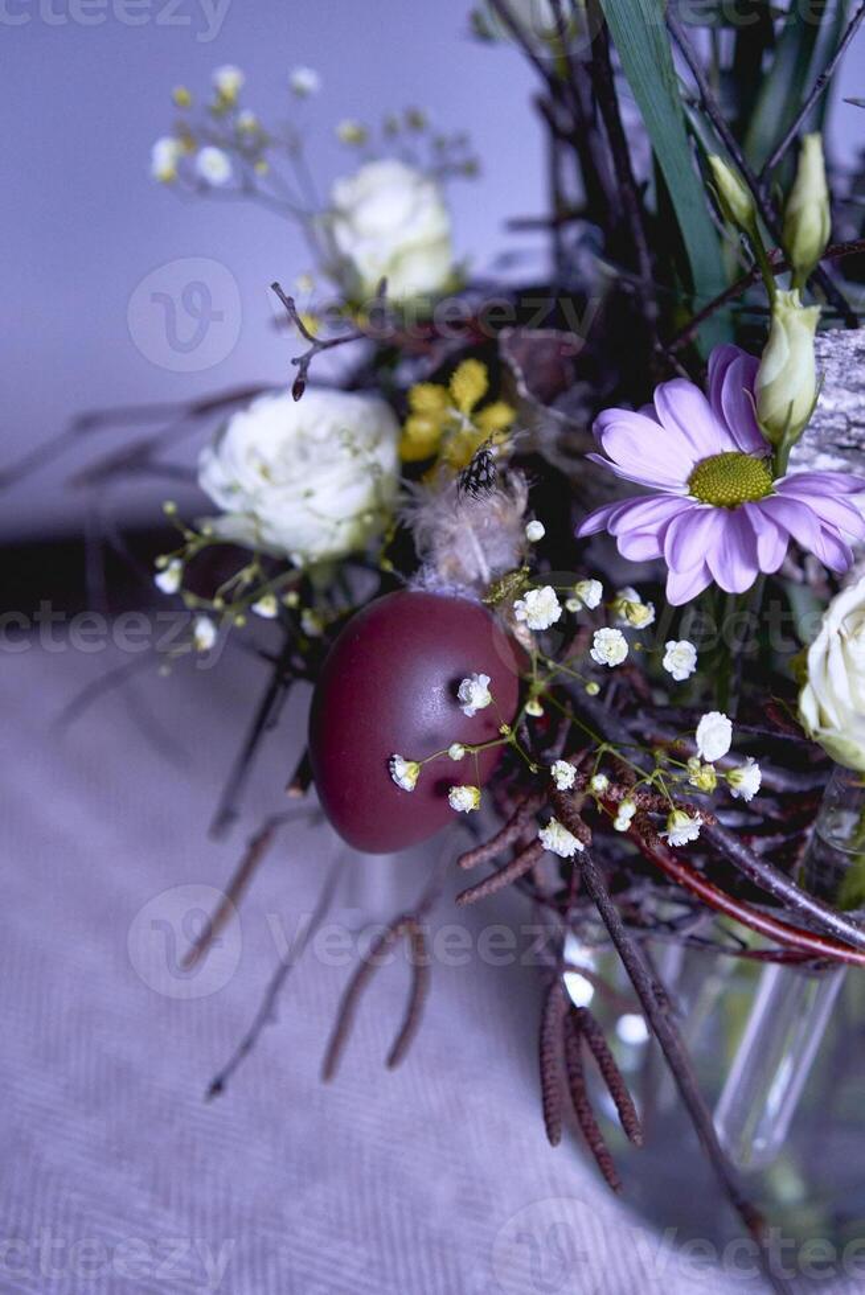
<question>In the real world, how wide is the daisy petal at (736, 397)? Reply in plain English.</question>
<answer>9 millimeters wide.</answer>
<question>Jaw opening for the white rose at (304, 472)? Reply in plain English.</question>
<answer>About 47 millimeters, judging by the image.</answer>
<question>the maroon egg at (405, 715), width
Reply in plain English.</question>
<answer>Looks like 42 millimeters.</answer>
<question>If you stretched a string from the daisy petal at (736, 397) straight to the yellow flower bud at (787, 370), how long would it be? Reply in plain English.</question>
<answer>Looks like 25 millimeters.</answer>
